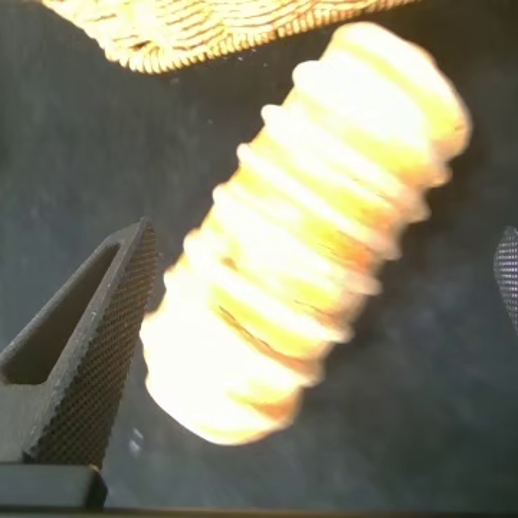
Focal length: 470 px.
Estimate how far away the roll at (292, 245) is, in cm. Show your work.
Physical size ≈ 14.1 cm
Opposite edges: (181, 423), (417, 47)
Size in the image = √((417 - 181)² + (423 - 47)²) = 444 px
Distance from the camera = focal length · physical size / size in the image = 470 · 14.1 / 444 = 14.9 cm
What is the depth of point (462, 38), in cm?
15.6
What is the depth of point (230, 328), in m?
0.145
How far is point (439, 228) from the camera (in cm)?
16.5
